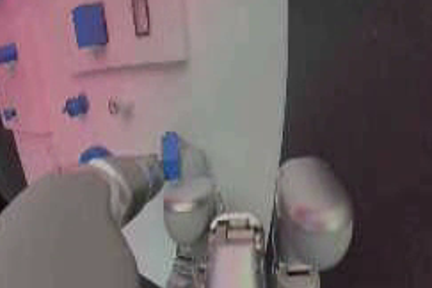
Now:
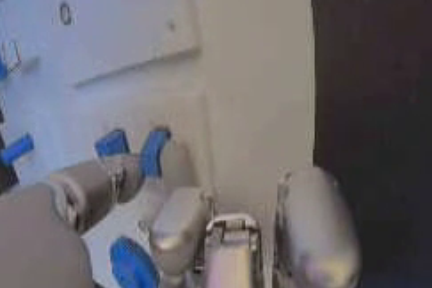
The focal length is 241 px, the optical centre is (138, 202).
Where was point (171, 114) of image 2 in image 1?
out of view
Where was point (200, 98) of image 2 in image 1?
out of view
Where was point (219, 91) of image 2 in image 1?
out of view
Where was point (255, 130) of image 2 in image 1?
out of view
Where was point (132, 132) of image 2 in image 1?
[109, 2]
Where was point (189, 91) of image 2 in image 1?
out of view
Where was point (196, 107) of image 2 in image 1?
out of view
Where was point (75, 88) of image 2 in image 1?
out of view
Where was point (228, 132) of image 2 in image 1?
out of view
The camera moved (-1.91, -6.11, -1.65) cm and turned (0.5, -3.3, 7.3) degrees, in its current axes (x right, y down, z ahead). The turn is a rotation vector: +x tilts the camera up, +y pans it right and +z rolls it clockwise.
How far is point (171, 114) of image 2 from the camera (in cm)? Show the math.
Same point in image 1: out of view, so can't triangulate
Estimated depth ≈ 12.3 cm
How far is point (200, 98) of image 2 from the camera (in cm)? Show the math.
Same point in image 1: out of view, so can't triangulate
Estimated depth ≈ 11.0 cm
